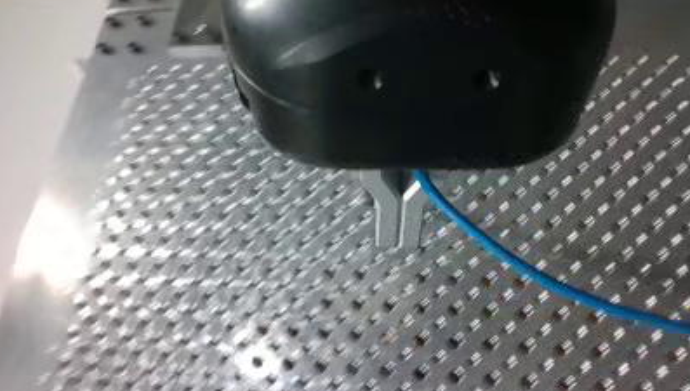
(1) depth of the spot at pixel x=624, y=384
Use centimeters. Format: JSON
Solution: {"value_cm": 28.5}
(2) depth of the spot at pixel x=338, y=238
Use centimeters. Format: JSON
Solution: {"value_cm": 35.4}
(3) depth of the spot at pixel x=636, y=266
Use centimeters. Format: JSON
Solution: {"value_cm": 31.2}
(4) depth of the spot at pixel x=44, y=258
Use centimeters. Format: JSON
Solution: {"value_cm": 38.7}
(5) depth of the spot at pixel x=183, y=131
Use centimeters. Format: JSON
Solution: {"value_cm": 41.8}
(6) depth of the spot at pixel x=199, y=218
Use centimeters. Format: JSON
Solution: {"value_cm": 38.1}
